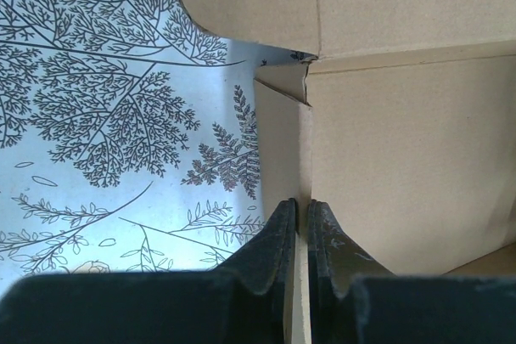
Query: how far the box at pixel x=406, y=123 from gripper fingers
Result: 4.2 inches.
